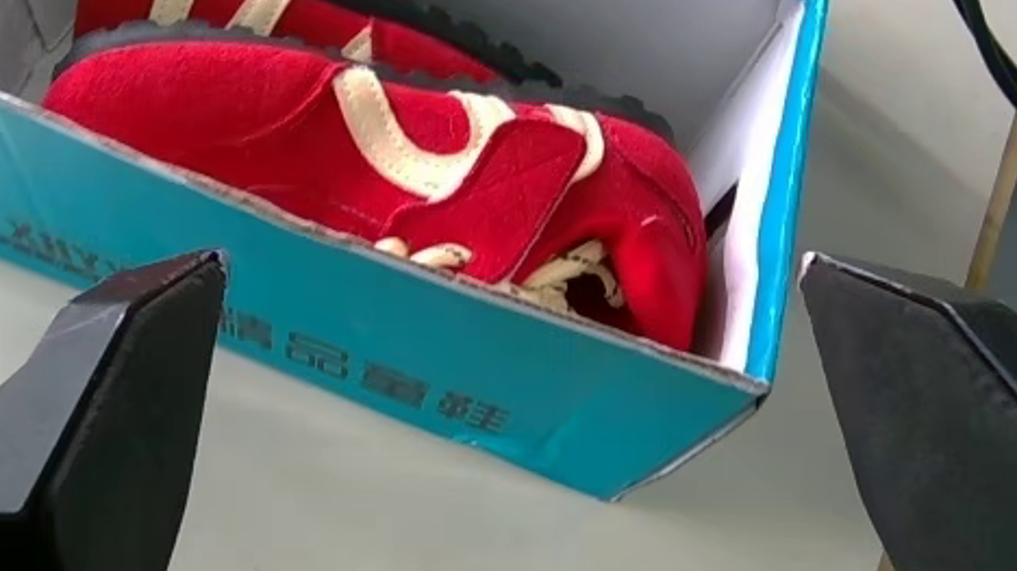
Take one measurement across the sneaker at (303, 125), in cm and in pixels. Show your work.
Actual size: about 13.9 cm
Edge pixels: (77, 54), (705, 252)
Size in pixels = sqrt((705 - 77)^2 + (252 - 54)^2) = 658 px
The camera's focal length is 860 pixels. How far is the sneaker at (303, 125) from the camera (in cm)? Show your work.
Distance = focal length * actual size / size in pixels = 860 * 13.9 / 658 = 18.2 cm
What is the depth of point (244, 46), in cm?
18.0
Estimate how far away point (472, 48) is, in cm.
21.2
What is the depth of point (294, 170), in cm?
17.7
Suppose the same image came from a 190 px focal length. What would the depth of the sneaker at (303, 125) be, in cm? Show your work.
Distance = focal length * actual size / size in pixels = 190 * 13.9 / 658 = 4.0 cm
